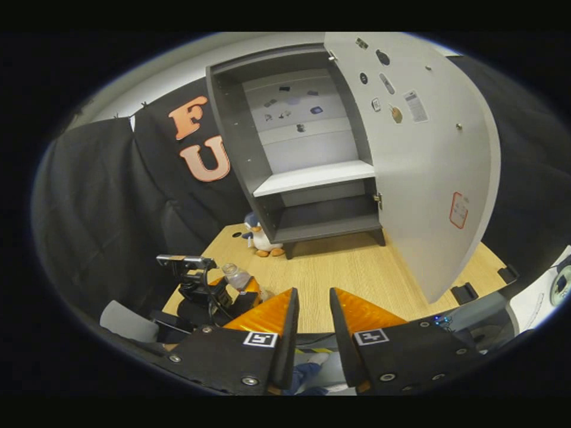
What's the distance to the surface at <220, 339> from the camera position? 6.1 centimeters.
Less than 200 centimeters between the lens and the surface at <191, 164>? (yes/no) Yes.
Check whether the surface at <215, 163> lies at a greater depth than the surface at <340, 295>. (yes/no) Yes.
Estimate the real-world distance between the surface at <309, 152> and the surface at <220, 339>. 84.9 centimeters.
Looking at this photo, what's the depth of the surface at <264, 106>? 68.7 centimeters.
